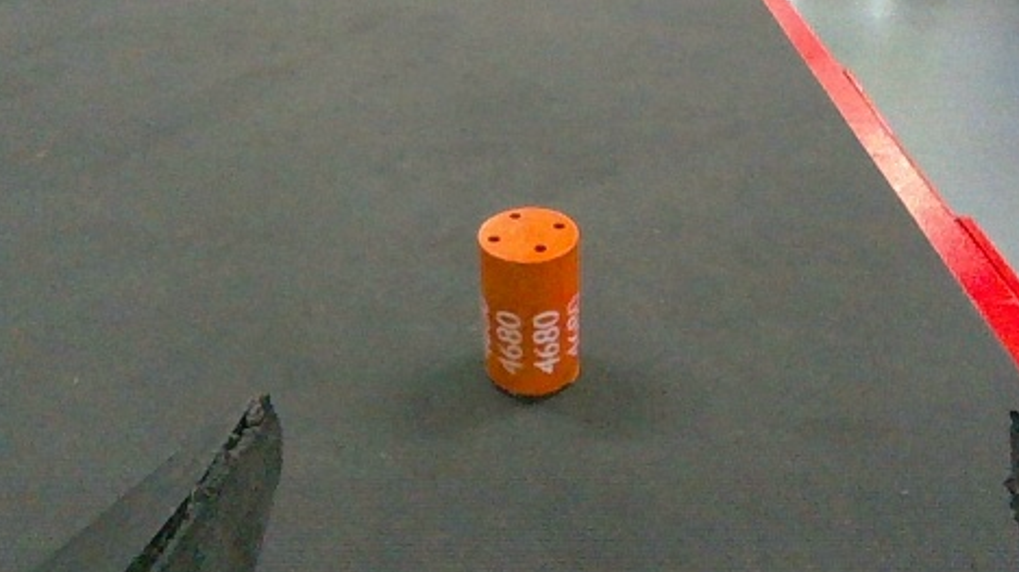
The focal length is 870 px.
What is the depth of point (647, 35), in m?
0.88
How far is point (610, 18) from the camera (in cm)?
93.4
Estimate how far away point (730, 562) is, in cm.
32.5
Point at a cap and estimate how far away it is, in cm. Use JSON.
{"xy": [530, 301], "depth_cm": 37.6}
